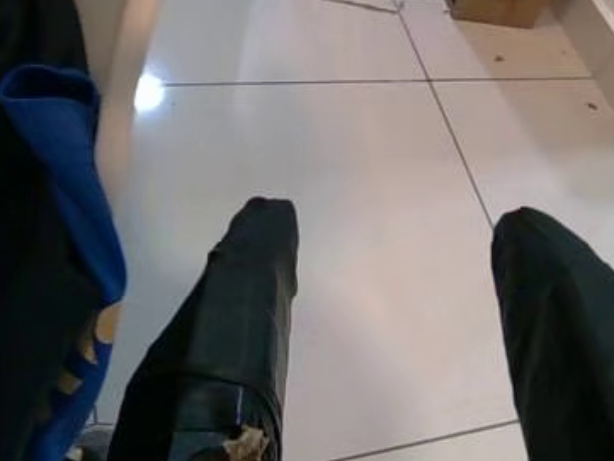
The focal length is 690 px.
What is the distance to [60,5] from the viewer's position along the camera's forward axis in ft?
0.786

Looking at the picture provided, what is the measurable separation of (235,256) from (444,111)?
1109 mm

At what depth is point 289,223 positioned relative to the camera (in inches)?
3.76

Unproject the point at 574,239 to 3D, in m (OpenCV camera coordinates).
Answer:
(0.034, 0.001, 0.088)

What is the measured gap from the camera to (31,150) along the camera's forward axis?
0.207 meters

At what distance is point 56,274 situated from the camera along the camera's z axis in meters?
0.212

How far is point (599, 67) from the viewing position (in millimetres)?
1255

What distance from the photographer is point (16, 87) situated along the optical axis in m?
0.209

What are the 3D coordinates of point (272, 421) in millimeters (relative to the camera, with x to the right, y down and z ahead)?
(-3, 18, 70)

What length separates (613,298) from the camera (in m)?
0.077

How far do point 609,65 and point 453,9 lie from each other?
1.000 feet

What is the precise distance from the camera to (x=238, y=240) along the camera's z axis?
0.087 metres

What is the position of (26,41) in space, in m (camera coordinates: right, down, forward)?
(-0.093, -0.063, 0.228)

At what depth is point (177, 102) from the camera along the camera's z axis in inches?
40.30

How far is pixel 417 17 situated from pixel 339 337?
66.3 cm
